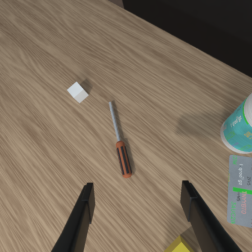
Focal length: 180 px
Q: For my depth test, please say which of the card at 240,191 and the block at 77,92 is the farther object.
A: block
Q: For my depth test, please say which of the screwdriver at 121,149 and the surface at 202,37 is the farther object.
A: surface at 202,37
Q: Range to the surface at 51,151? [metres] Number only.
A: 0.308
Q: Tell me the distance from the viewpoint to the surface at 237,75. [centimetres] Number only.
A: 27.8
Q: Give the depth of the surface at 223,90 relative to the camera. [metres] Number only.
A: 0.276
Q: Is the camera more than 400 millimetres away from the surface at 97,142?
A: no
